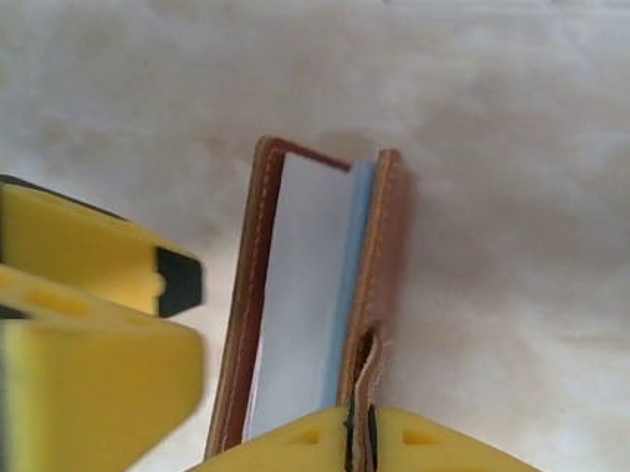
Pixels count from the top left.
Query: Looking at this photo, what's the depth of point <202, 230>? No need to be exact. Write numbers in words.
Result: Twenty-four centimetres
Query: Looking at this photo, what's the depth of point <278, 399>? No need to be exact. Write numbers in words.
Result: Fifteen centimetres
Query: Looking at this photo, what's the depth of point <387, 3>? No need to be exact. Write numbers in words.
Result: Twenty-two centimetres
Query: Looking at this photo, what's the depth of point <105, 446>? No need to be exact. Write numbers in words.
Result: Ten centimetres
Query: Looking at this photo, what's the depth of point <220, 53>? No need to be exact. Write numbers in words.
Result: Twenty-five centimetres
